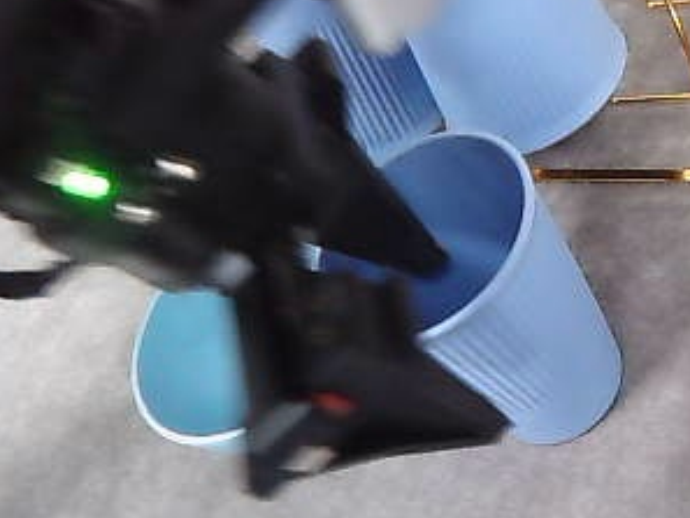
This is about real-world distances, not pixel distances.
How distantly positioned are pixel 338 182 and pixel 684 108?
21.2 centimetres

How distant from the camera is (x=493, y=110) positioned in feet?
1.37

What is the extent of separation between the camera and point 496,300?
0.31 m

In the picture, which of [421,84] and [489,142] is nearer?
[489,142]

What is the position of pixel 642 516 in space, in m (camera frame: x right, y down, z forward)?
(0.105, 0.091, 0.356)

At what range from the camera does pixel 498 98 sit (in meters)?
0.41

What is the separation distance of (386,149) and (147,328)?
13.4 cm

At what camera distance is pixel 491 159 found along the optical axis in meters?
0.35

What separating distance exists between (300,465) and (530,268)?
0.324 ft

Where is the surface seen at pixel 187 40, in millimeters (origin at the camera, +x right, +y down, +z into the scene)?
(-35, -50, 254)

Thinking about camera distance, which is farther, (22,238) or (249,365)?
(22,238)

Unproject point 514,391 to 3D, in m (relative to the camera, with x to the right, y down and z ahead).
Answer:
(0.057, 0.045, 0.349)

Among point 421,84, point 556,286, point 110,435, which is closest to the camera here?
point 556,286

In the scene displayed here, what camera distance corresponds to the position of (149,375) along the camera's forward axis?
1.549 ft

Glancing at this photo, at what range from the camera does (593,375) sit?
368 millimetres

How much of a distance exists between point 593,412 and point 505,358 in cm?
6.8

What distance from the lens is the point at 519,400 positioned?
1.159ft

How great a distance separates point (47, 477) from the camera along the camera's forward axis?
565mm

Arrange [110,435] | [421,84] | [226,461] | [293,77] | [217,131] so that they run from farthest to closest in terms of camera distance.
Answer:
[110,435] → [226,461] → [421,84] → [293,77] → [217,131]

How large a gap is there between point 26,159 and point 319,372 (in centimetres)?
8.1

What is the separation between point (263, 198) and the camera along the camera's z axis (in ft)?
0.92

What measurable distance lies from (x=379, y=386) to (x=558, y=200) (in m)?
0.22
